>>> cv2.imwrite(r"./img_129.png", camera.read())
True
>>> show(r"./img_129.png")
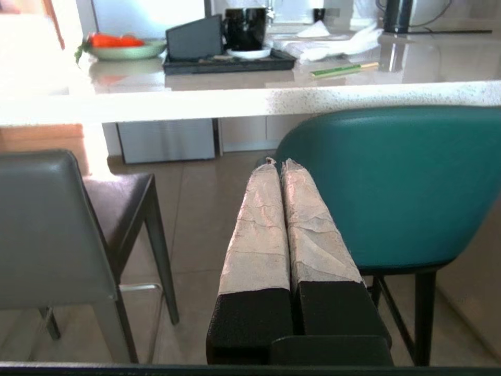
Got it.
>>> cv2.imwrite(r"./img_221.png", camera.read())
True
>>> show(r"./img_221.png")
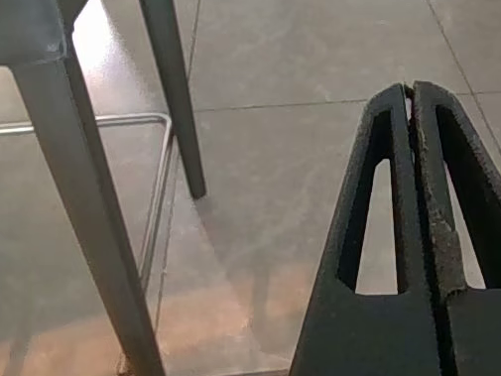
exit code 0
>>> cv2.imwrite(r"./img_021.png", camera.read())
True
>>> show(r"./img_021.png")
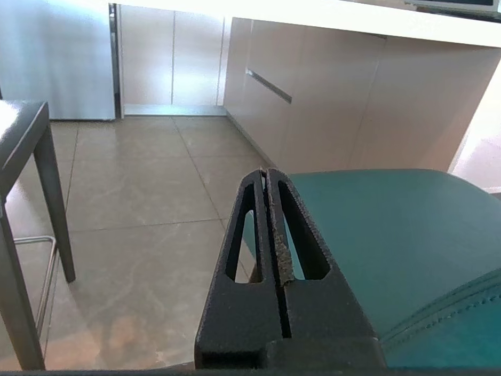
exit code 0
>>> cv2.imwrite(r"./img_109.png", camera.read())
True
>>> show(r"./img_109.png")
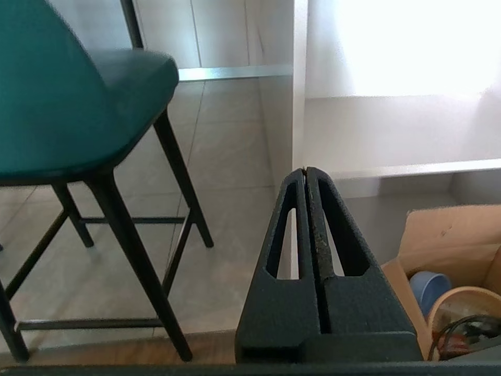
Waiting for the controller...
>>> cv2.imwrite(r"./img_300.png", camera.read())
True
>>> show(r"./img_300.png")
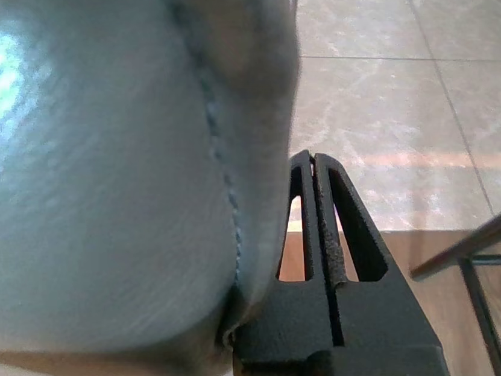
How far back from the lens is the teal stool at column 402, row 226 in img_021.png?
About 17.2 in.
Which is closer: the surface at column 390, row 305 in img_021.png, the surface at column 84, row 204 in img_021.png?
Closer: the surface at column 390, row 305 in img_021.png
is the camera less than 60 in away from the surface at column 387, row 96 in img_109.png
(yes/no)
yes
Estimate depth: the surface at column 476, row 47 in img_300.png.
Close to 48.3 in.
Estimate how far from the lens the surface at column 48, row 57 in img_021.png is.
Its depth is about 76.3 in.
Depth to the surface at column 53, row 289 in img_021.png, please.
Maybe 41.2 in.
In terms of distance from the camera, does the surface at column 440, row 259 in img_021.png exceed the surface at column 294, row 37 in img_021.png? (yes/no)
no
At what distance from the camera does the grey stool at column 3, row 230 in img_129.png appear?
18.6 in from the camera.
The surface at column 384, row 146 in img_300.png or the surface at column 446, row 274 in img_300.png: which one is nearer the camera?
That's the surface at column 446, row 274 in img_300.png.
